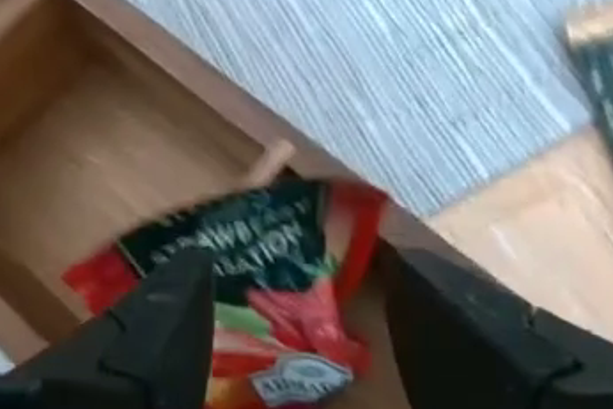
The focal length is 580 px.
Q1. Camera view: the red sachet at (241, 301) left or right of the gripper?
A1. left

